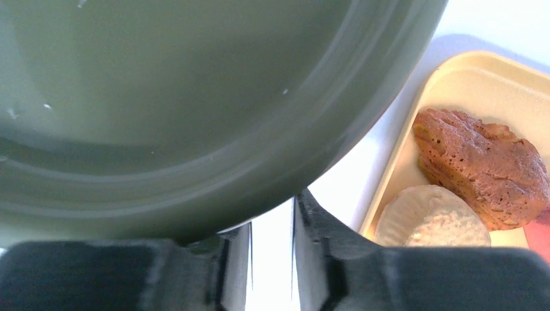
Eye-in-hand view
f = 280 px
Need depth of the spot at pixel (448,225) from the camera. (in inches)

6.1 in

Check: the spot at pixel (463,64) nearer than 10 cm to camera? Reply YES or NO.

NO

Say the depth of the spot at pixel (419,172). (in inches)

7.6 in

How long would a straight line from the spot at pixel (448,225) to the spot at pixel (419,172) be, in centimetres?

4.6 cm

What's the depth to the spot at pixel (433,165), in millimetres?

182 mm

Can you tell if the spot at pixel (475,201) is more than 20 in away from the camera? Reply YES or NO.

NO

